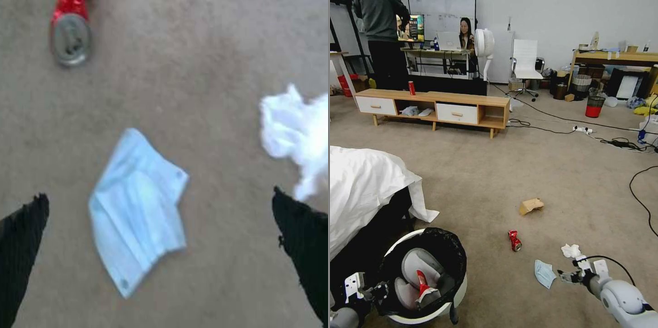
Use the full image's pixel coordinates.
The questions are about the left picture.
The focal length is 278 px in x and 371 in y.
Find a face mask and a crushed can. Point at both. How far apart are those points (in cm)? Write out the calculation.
Face mask: at (138, 209), depth ~ 29.2 cm
Crushed can: at (70, 33), depth ~ 32.2 cm
Gap in the image plane ~ 17.3 cm
Depth gap = 32.2 - 29.2 = 3.0 cm
Total distance = sqrt(gap in the image plane**2 + depth gap**2) = sqrt(17.3**2 + 3.0**2) = 17.6 cm
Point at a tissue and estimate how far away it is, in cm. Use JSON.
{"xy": [304, 132], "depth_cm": 31.4}
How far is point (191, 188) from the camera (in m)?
0.311
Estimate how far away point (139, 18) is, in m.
0.374
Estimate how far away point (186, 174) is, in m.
0.315
